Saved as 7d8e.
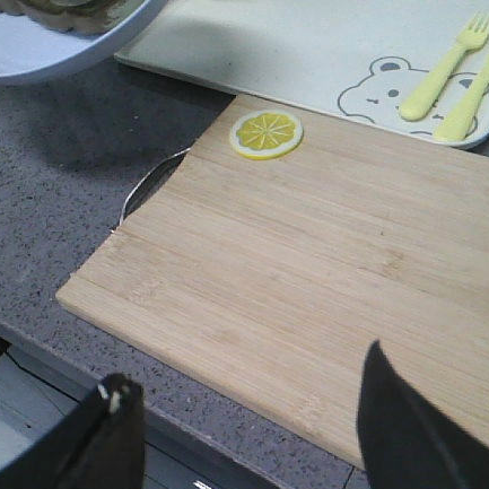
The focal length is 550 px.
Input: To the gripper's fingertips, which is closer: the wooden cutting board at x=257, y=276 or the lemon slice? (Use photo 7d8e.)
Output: the wooden cutting board
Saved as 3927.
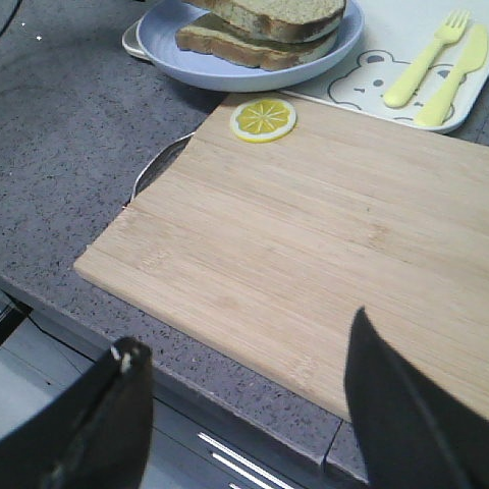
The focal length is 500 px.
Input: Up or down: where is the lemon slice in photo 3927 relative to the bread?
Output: down
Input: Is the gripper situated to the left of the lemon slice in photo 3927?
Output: yes
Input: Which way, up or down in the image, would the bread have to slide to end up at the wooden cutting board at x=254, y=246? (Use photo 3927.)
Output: down
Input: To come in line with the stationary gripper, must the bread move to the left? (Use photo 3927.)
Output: no
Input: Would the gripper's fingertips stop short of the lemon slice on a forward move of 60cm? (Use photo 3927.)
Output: no
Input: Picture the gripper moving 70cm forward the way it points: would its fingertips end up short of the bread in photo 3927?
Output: no
